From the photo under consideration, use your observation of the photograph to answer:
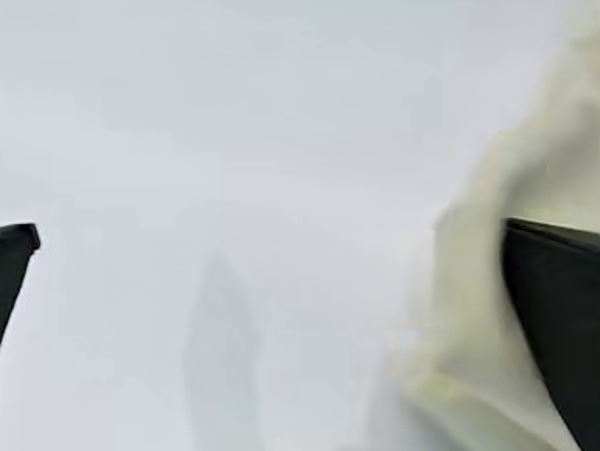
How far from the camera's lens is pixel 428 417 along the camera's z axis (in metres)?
0.139

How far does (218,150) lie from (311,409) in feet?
0.376

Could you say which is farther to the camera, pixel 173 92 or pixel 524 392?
pixel 173 92

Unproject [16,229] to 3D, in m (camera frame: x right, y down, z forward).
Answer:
(-0.057, 0.001, 0.095)

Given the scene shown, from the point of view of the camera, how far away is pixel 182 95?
0.741 feet

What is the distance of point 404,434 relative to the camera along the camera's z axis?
13.8 cm

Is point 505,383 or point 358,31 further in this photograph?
point 358,31

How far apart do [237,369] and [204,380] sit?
12 mm

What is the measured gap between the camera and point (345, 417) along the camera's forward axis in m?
0.144

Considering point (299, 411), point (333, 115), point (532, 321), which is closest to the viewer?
point (532, 321)

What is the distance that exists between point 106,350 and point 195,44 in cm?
15.9

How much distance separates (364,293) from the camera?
6.40 inches

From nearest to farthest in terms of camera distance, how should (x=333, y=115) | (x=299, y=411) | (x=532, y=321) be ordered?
(x=532, y=321), (x=299, y=411), (x=333, y=115)

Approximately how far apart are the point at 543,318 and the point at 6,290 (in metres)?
0.099

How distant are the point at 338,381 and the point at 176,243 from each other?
0.083m

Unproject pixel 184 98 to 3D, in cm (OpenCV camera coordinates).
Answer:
(-5.5, -6.1, 22.5)

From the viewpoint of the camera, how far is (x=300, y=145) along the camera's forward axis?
197mm

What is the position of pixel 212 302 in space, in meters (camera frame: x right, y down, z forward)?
(-0.032, 0.028, 0.171)

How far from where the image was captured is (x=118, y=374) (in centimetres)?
16.2

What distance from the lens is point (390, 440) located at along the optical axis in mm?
138

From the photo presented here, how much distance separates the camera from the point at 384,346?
15.2 cm

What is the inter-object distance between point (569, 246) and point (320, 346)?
0.315ft

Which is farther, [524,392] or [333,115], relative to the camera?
[333,115]
